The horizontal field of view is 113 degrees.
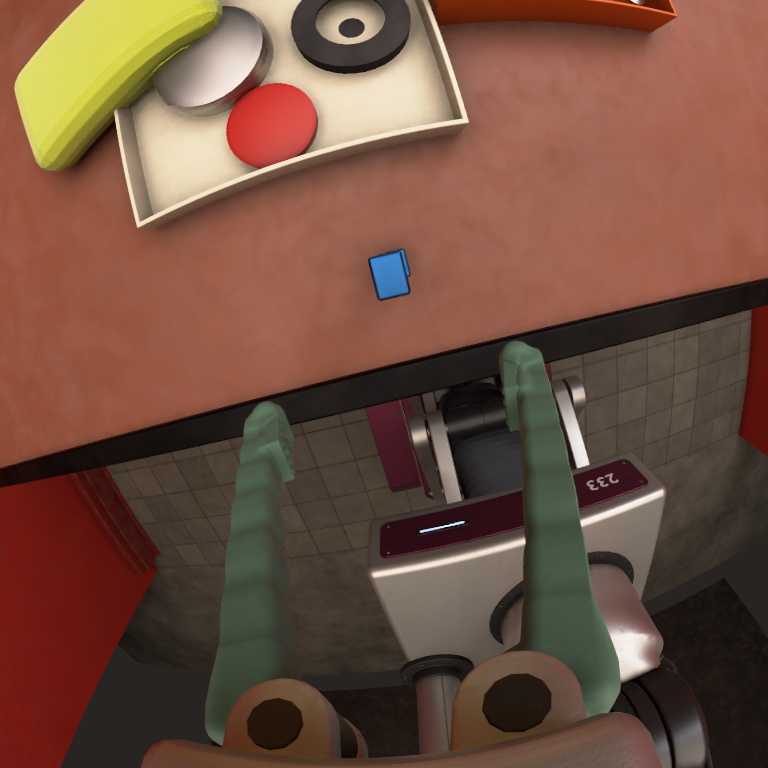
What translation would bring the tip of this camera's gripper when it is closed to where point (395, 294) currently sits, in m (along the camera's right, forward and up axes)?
(0.002, 0.024, 0.052)

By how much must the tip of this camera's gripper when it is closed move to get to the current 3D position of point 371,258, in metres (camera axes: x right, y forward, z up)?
(-0.010, 0.018, 0.069)

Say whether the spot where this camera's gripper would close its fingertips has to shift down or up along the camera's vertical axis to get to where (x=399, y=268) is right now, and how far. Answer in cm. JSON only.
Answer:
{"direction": "up", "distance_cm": 6.4}

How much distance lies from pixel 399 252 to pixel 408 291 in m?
0.021

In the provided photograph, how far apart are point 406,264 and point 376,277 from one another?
89 millimetres

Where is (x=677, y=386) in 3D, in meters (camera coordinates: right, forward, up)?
(1.156, 1.234, -0.010)

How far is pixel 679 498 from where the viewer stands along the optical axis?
1.449m

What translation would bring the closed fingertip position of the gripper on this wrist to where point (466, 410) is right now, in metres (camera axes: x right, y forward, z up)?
(0.111, 0.359, -0.031)

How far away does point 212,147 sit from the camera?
247mm

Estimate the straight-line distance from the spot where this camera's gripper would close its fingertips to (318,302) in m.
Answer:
0.153

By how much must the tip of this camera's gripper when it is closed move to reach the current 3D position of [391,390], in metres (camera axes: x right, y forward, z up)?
(0.002, 0.143, 0.000)

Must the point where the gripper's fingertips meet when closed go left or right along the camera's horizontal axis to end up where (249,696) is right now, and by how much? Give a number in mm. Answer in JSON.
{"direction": "left", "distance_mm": 25}

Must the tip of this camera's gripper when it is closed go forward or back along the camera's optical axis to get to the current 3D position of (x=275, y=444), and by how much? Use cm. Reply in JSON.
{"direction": "back", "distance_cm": 3.5}

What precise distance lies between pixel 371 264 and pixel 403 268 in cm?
1.6

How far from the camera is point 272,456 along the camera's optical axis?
13.8 cm

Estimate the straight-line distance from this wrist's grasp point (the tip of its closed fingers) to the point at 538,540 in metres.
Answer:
0.112

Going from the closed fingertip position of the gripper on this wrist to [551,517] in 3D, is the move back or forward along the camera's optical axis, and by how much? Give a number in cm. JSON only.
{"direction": "back", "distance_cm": 10.1}

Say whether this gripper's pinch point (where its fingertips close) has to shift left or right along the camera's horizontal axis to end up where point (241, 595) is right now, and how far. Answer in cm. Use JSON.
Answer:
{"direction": "left", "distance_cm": 3.4}

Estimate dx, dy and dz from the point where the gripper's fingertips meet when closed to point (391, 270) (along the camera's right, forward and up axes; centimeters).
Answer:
(0.0, 2.0, 6.3)

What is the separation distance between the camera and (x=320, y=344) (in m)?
0.311
